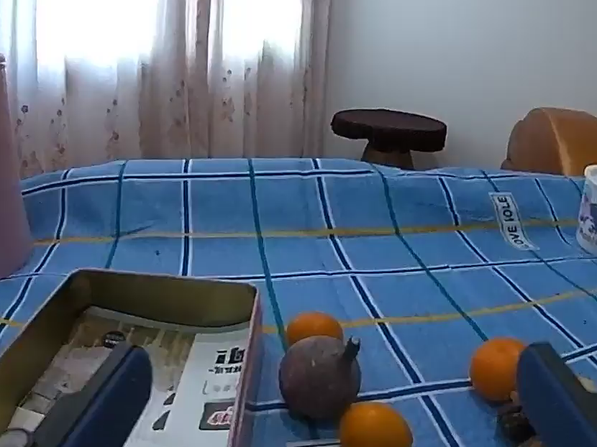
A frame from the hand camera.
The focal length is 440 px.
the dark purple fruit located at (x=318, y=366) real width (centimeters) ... 4.7
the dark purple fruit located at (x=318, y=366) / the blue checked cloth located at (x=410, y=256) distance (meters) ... 0.238
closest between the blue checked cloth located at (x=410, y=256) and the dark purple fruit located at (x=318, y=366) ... dark purple fruit
